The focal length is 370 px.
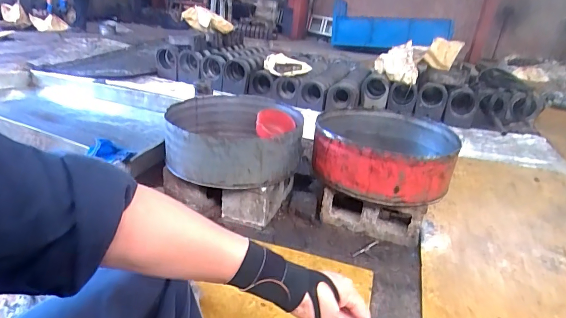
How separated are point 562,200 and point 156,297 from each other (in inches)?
76.92

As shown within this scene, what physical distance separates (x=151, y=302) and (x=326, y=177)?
942 millimetres

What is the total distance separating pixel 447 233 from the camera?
4.775ft

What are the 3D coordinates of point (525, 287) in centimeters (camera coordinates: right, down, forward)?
(80.4, 42.6, 122.1)

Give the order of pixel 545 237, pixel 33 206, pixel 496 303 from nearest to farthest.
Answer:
pixel 33 206 → pixel 496 303 → pixel 545 237

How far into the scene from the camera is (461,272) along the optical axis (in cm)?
124.6

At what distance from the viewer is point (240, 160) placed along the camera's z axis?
1.256m

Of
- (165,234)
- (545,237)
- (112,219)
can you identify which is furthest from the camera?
(545,237)

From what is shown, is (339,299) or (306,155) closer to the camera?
(339,299)

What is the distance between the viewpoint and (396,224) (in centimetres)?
146.3

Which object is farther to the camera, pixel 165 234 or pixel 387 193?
pixel 387 193

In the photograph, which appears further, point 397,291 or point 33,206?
point 397,291

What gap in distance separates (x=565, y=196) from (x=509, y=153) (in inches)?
21.60

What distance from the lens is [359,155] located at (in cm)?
124.5

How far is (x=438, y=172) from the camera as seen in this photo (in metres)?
1.256

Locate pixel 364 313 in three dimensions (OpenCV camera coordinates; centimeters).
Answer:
(9.8, 18.4, 43.8)

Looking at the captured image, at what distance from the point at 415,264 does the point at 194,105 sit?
1132 mm

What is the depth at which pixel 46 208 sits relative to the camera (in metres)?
0.263

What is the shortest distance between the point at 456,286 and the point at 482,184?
860mm

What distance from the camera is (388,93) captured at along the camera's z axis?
2.819m

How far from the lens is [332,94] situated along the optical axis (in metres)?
2.877

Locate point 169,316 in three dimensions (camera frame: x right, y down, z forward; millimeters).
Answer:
(-147, 205, 479)

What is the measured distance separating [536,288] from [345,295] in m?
1.127
